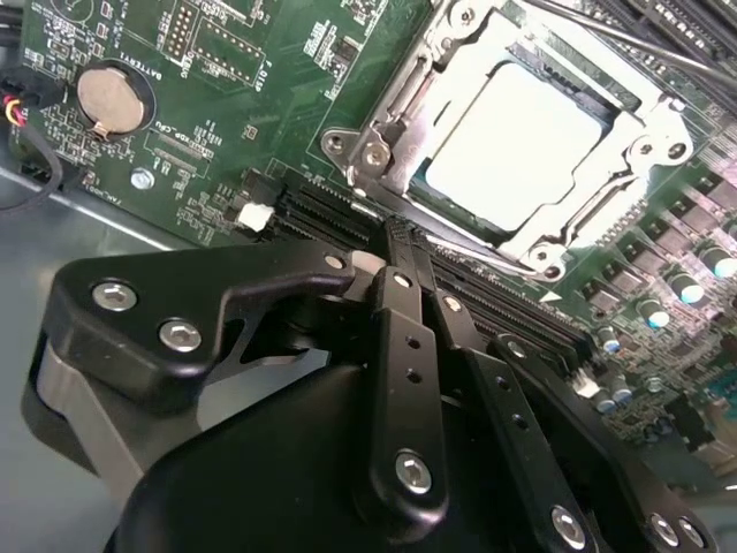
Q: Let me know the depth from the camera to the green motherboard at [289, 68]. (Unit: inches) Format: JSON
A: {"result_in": 5.4}
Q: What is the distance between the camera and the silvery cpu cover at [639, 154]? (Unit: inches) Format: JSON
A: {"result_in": 5.5}
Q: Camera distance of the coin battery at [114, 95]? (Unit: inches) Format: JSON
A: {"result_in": 5.4}
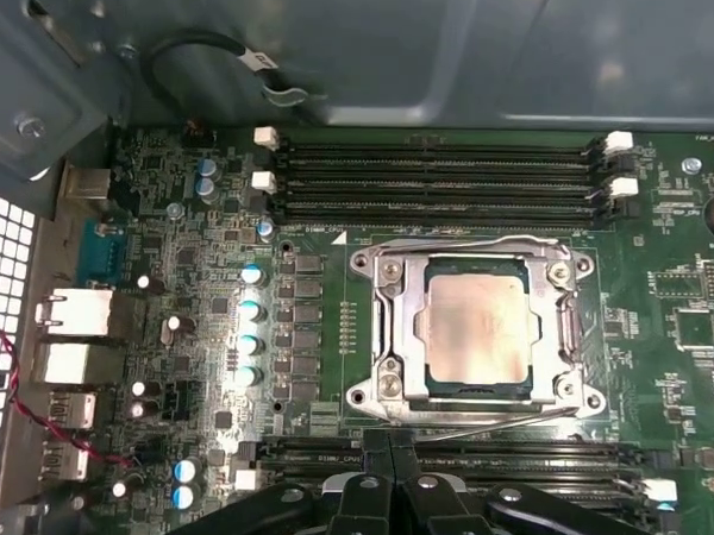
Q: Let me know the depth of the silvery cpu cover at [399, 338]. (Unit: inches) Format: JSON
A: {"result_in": 7.4}
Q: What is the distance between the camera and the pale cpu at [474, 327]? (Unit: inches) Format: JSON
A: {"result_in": 7.3}
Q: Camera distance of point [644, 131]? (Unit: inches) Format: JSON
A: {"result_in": 8.4}
